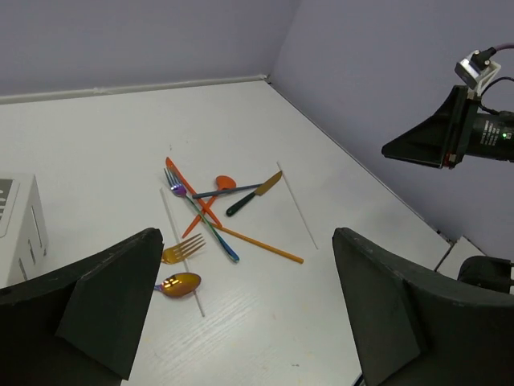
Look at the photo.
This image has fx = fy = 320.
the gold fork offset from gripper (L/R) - left by 12 cm
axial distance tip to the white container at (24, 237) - 8 cm
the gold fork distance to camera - 47 cm
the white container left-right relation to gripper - left
